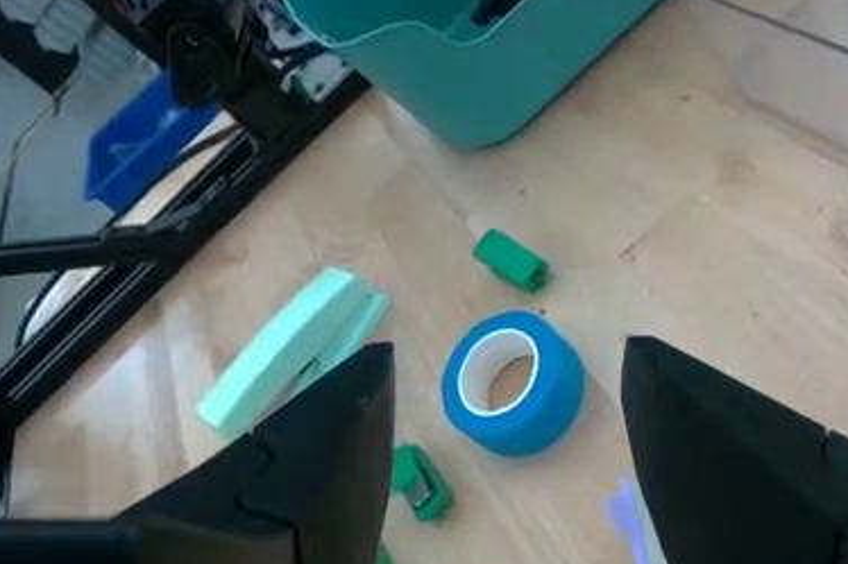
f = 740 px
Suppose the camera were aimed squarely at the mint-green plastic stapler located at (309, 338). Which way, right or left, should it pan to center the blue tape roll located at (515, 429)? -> Right.
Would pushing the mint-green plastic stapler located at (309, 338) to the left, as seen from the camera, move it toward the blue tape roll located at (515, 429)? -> No.
